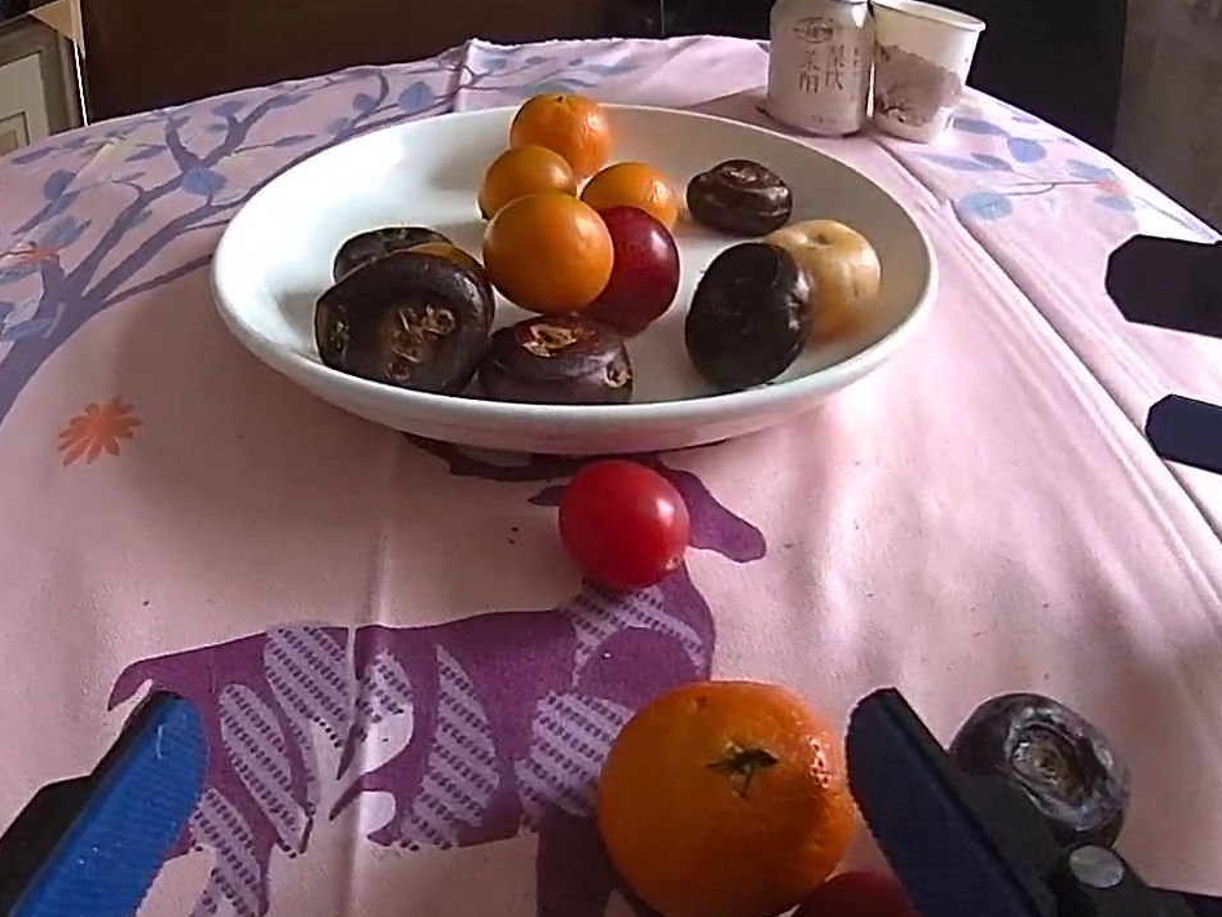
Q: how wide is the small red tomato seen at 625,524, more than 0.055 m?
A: no
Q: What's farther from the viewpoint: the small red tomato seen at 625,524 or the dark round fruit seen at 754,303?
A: My answer is the dark round fruit.
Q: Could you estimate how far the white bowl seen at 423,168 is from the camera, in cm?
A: Maybe 34.4 cm.
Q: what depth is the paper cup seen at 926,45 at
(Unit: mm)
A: It's about 371 mm away.
